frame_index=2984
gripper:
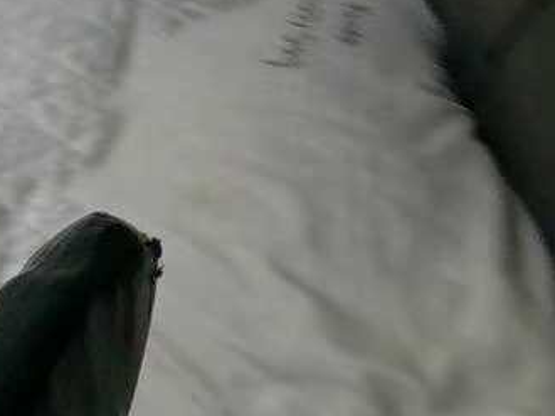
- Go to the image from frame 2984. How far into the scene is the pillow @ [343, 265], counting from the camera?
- Approx. 36.7 centimeters
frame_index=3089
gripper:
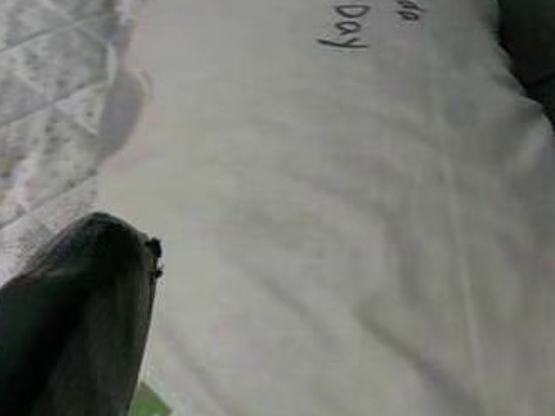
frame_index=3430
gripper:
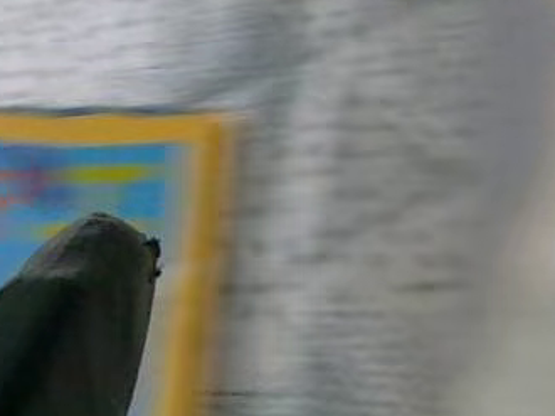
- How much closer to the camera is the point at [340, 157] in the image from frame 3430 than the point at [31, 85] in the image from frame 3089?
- 38.8 centimeters
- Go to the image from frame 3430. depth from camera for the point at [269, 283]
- Approx. 26.7 centimeters
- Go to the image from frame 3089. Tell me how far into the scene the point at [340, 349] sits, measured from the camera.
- Approx. 30.3 centimeters
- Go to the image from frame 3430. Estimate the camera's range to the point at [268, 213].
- Approx. 28.5 centimeters
